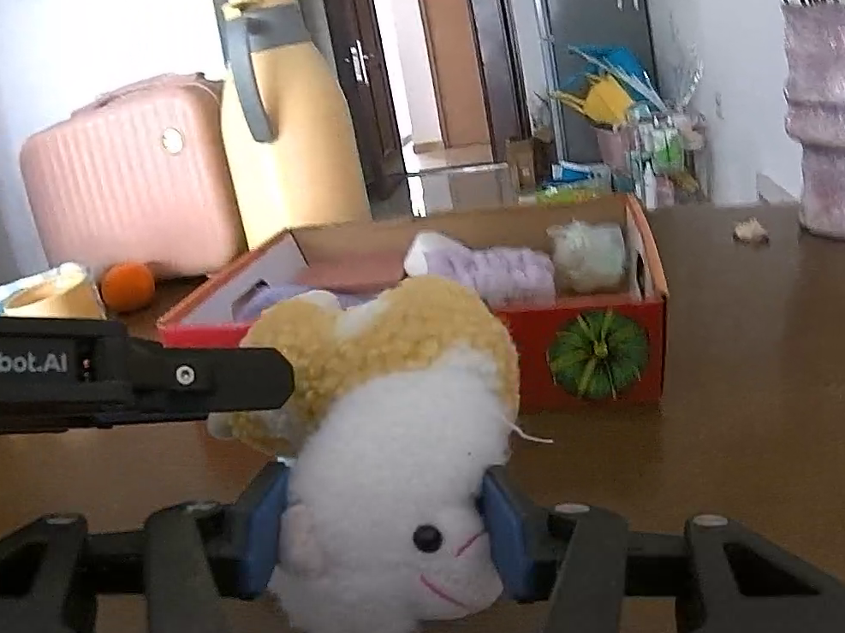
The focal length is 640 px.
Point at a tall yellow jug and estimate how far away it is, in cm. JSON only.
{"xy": [287, 118], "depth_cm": 60.6}
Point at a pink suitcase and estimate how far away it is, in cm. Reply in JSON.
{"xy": [129, 180], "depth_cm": 71.5}
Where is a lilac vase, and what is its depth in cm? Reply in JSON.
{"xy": [843, 52], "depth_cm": 44.7}
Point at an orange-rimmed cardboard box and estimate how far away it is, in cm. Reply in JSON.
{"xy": [477, 226], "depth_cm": 56.2}
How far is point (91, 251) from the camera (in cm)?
76.7
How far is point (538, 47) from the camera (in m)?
4.277
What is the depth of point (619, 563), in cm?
8.3
